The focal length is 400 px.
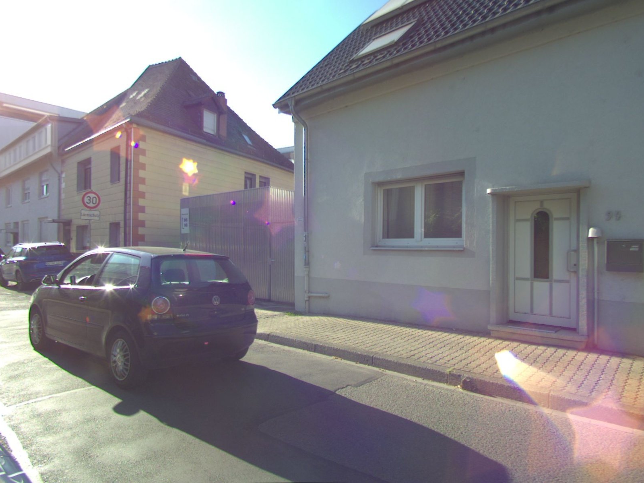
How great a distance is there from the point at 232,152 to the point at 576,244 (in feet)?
55.4

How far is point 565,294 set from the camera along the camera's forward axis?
19.7 ft

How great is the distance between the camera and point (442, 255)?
6996 mm

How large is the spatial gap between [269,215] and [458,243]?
5289mm

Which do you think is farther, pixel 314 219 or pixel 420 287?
pixel 314 219

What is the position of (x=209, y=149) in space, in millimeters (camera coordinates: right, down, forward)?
(-5305, -4212, 18545)

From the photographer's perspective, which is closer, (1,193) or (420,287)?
(420,287)

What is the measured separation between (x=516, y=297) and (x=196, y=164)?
1498 cm

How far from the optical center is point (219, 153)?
1919 centimetres

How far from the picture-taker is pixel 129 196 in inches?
586

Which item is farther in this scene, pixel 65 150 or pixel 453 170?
pixel 65 150

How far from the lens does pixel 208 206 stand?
12121mm

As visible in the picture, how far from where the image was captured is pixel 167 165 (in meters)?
16.4

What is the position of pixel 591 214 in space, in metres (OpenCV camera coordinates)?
(3.61, -0.35, 5.59)

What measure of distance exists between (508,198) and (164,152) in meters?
13.9

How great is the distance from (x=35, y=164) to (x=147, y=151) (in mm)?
12763

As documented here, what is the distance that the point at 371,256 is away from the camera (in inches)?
312

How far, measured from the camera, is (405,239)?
7435 mm

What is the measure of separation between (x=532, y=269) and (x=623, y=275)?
45.3 inches

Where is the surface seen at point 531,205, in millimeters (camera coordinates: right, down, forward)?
(3197, -531, 6308)

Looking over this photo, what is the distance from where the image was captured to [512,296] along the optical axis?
21.2ft

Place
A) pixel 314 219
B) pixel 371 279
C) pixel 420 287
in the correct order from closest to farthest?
pixel 420 287 < pixel 371 279 < pixel 314 219

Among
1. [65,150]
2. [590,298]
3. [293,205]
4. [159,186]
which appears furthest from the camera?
[65,150]
